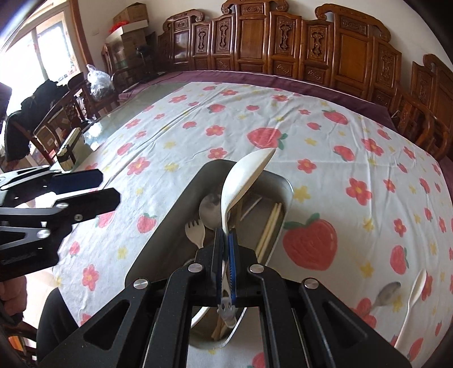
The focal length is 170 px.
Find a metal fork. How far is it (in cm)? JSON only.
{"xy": [195, 231], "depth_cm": 20.7}
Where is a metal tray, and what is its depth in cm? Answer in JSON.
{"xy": [169, 248], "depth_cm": 20.9}
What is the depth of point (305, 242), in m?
0.204
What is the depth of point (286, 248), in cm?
20.3
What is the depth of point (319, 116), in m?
0.386
